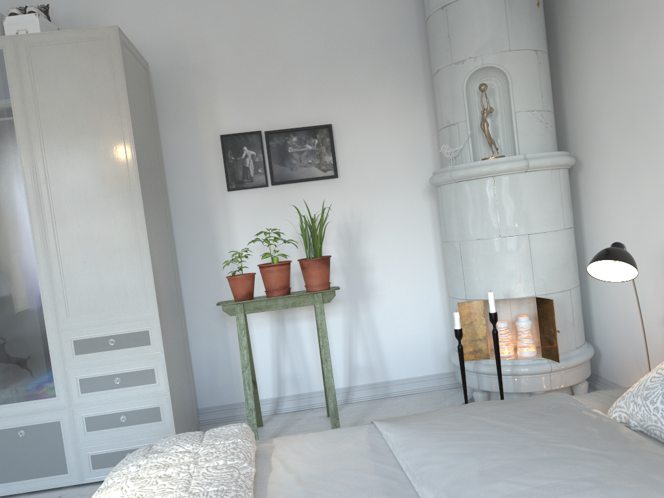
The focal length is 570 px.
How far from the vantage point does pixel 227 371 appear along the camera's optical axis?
11.7ft

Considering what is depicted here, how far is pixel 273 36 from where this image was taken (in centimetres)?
351

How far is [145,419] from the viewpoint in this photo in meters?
2.82

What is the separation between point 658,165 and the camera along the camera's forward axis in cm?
251

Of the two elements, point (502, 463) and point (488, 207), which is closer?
point (502, 463)

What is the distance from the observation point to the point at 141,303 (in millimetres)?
2792

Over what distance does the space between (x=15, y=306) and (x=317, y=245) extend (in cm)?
327

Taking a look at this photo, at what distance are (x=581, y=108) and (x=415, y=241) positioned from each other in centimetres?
120

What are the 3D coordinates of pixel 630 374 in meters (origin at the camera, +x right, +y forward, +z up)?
(1.52, 2.93, -0.59)

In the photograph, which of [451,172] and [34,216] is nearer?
[34,216]

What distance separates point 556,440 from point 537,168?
1.95 metres

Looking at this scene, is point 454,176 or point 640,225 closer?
point 640,225

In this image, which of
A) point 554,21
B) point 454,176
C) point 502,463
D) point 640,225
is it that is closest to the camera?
point 502,463

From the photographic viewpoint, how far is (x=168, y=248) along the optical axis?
3.27 meters

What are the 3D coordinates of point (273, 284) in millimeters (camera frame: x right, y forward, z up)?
(-308, 3052, -135)

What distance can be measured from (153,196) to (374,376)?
1739 mm

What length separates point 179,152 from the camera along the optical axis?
3.50 m

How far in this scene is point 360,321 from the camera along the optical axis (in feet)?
11.9

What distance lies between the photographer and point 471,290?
9.99 feet

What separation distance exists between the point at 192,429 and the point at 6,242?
2879 mm

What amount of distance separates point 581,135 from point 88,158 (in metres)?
2.54

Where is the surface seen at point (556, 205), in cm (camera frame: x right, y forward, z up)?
(114, 293, 27)

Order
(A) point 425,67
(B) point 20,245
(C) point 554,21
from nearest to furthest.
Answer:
(C) point 554,21, (A) point 425,67, (B) point 20,245
